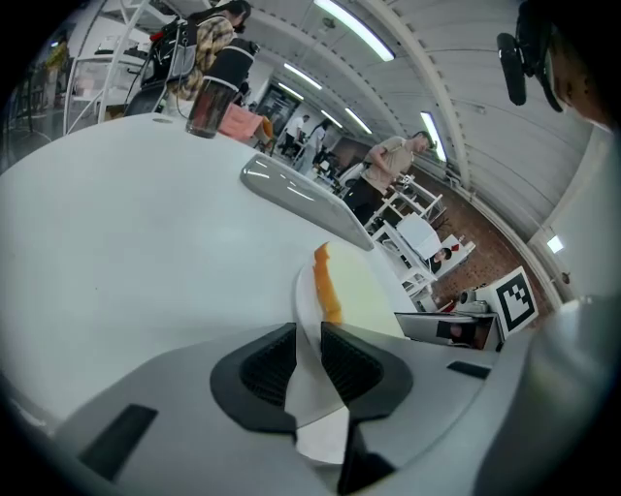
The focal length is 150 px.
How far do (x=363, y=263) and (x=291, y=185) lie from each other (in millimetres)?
265

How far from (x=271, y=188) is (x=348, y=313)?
0.25 meters

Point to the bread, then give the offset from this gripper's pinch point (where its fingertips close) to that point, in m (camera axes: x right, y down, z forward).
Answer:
[359,290], offset (0.045, -0.009, 0.038)

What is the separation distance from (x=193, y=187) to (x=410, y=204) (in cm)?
454.7

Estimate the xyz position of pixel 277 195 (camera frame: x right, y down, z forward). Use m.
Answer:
(-0.058, -0.100, 0.260)

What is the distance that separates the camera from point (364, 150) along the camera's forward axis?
4.57 m

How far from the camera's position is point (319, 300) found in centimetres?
13.3

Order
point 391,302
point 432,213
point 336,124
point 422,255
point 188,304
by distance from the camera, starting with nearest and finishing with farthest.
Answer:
1. point 188,304
2. point 391,302
3. point 422,255
4. point 432,213
5. point 336,124

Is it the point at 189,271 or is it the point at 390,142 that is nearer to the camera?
the point at 189,271

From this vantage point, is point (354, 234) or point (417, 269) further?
point (417, 269)

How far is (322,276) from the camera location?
0.475 ft

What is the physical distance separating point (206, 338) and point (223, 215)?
127 millimetres

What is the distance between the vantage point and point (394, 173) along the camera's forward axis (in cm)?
143.4

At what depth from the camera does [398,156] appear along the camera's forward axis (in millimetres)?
1318

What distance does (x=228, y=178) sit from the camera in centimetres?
20.6

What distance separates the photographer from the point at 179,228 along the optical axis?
10.5 centimetres

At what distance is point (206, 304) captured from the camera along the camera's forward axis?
8.4 cm

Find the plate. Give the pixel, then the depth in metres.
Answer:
[307, 302], 0.129 metres

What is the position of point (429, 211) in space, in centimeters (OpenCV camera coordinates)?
(282.5, -87.9, 283.7)
